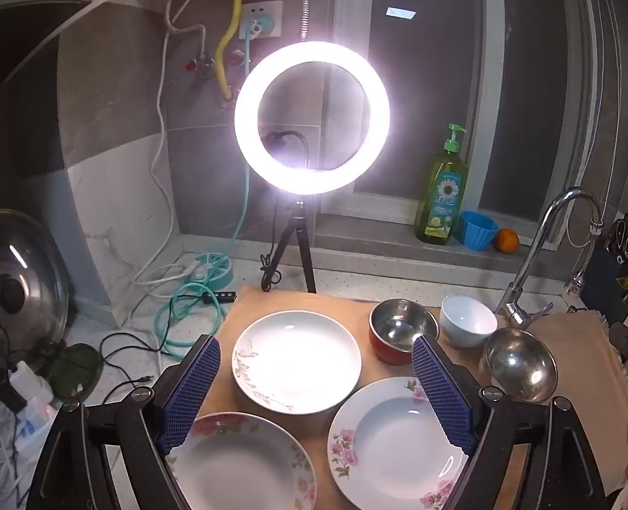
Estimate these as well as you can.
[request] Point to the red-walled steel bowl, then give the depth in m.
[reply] (399, 330), 0.42 metres
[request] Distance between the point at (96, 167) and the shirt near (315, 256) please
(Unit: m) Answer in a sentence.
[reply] No shirt in view, so I can't say.
